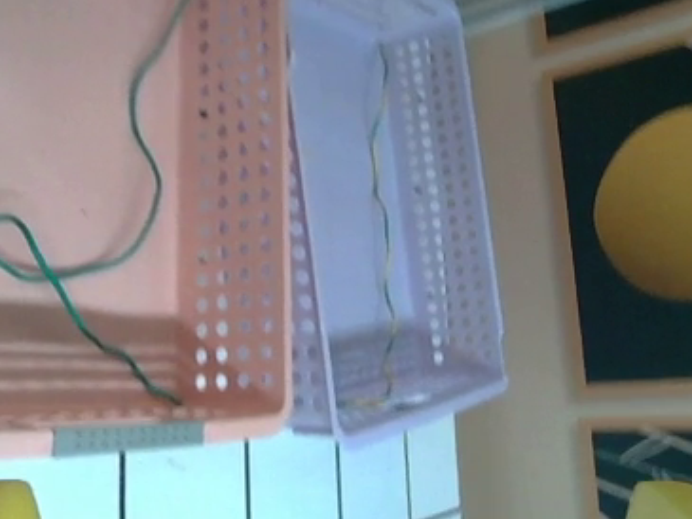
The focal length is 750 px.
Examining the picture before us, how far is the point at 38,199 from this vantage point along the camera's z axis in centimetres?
37.8

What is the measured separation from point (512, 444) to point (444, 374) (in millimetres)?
166

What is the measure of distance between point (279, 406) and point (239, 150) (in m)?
0.151

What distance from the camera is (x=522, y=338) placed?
2.478 ft

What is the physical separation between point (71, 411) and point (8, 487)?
310 mm

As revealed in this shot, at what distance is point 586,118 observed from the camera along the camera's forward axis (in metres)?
0.747

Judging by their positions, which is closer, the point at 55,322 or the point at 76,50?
the point at 55,322

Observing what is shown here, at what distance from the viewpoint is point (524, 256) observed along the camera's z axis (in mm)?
765

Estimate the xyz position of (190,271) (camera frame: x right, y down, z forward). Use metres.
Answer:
(-0.093, 0.007, 0.445)

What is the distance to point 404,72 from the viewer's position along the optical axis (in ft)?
2.249

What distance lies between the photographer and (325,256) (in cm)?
57.9

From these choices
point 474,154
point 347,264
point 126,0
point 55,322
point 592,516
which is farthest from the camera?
point 592,516

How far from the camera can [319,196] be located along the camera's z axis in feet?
1.912

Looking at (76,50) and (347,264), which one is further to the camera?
(347,264)

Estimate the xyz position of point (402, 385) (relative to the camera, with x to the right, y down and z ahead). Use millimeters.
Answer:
(44, 98, 588)

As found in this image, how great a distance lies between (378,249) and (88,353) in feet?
1.003

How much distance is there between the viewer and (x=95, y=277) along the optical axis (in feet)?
1.319

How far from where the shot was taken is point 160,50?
0.453m

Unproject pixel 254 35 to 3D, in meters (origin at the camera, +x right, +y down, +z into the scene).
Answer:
(-0.055, -0.135, 0.446)

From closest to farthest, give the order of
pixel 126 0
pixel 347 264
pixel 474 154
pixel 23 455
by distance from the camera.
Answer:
pixel 23 455 → pixel 126 0 → pixel 347 264 → pixel 474 154

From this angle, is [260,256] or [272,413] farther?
[260,256]

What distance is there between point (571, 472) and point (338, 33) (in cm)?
45.8

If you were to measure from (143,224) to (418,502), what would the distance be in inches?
14.29
